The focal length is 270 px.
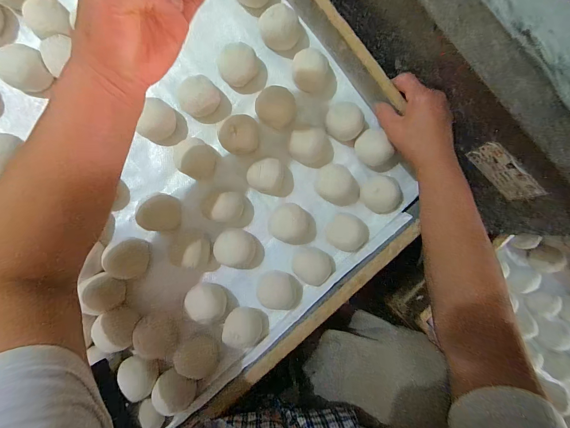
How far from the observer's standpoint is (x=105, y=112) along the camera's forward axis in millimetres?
224

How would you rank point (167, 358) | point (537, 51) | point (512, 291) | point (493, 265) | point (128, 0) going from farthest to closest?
point (512, 291) → point (167, 358) → point (493, 265) → point (537, 51) → point (128, 0)

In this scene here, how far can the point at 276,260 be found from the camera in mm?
403

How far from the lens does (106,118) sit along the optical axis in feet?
0.745

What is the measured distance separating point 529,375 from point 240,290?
0.341 meters

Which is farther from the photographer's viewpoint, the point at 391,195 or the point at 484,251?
the point at 391,195

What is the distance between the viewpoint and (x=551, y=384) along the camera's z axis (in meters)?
0.534

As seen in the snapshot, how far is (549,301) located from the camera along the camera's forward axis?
516mm

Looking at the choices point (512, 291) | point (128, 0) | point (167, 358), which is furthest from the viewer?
point (512, 291)

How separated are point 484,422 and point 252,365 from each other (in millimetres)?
252

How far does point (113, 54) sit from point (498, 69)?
1.116ft

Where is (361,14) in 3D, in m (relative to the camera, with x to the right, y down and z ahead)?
(0.104, -0.270, 0.365)

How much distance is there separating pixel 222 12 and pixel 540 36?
1.223 ft

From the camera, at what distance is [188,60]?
391 mm

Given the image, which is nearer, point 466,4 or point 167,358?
point 466,4

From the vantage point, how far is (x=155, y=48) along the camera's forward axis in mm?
227

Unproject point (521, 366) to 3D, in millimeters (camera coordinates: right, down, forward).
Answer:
(240, 155, 275)

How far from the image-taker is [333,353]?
37.0cm

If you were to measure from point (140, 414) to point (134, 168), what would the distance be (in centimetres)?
33.3

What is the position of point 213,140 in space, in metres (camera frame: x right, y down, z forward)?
(-0.109, -0.111, 0.407)

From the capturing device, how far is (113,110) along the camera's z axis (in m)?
0.229

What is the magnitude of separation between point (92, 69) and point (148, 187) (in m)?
0.208

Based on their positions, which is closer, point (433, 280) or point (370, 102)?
point (433, 280)
